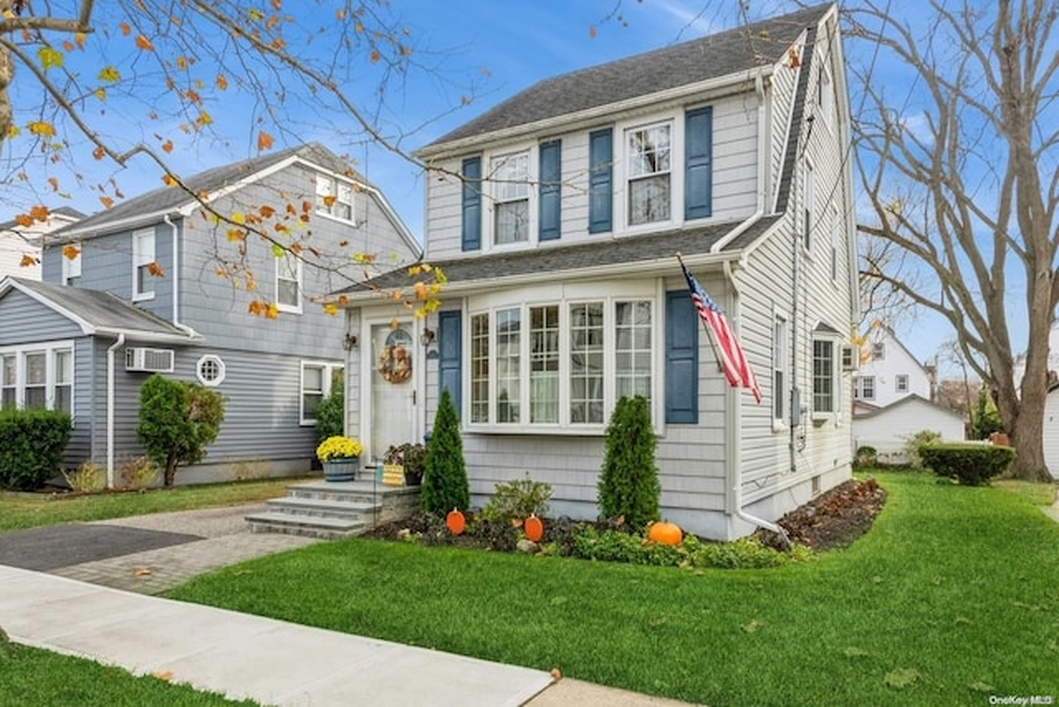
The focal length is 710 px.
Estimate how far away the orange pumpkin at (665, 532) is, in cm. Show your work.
Edges: (646, 531), (683, 537)
Physical span ≈ 37.6 cm
Apparent span = √((683 - 646)² + (537 - 531)²) = 37 px
Distance = focal length × physical span / apparent span = 710 × 37.6 / 37 = 721.5 cm
